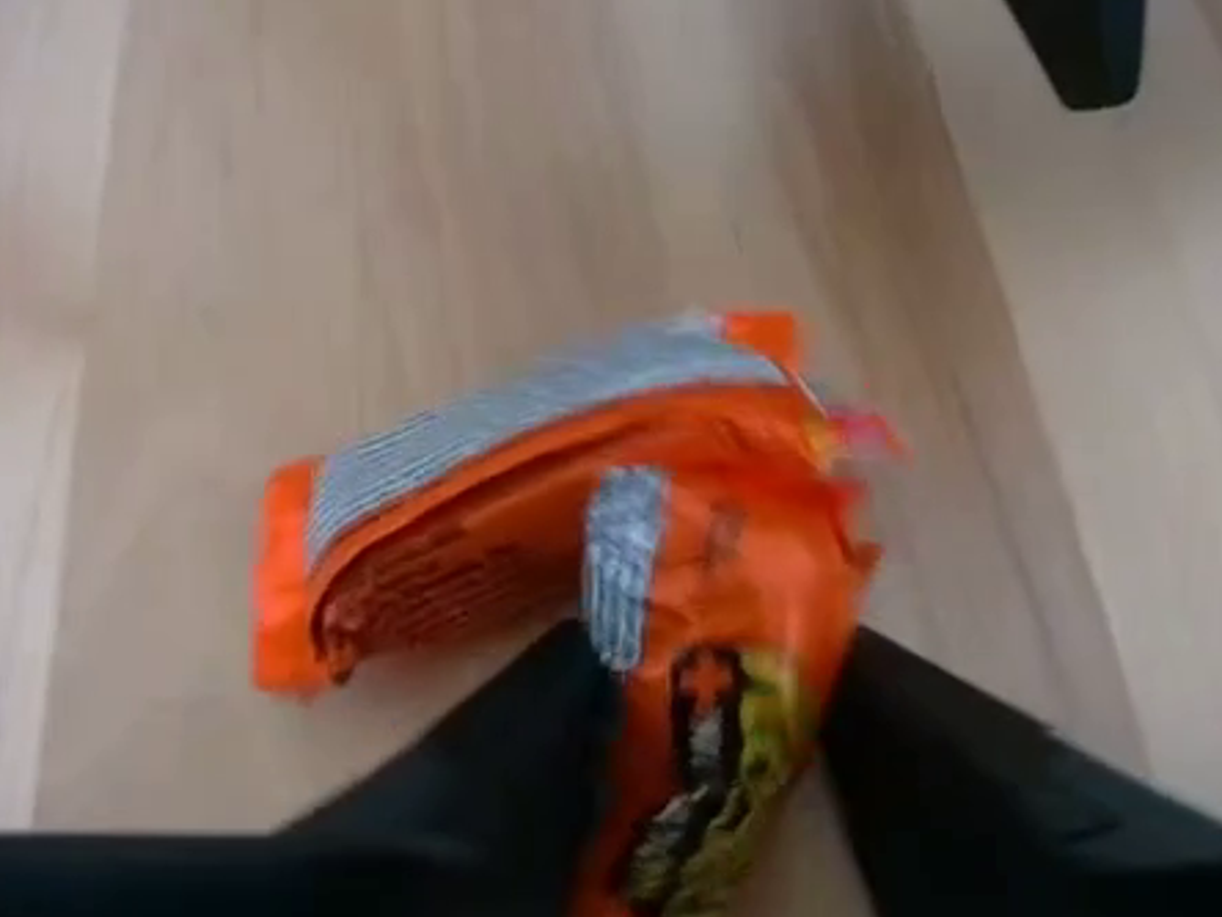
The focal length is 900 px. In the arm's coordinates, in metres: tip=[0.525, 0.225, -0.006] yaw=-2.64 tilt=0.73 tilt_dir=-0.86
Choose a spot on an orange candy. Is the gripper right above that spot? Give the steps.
Orange candy: pixel (705, 681)
Spot straight below the gripper: (711, 645)
Gap right in the picture ≈ 0.002 m
Gap up in the picture ≈ -0.008 m
Picture right, in the arm's axes = (cos(yaw), sin(yaw)) = (cos(-2.64), sin(-2.64)) = (-0.877, -0.481)
Picture up, in the arm's axes = (-sin(yaw), cos(yaw)) = (0.481, -0.877)
Move = gap right · picture right + gap up · picture up = 0.002 · (-0.877, -0.481) + (-0.008) · (0.481, -0.877) = (-0.006, 0.006) m
Goal = tip + move = (0.525, 0.225) + (-0.006, 0.006) = (0.519, 0.231) m
Length of the move = √((-0.006)² + 0.006²) = 0.008 m
Lined up (within 0.02 m)? 0.008 < 0.02, so yes
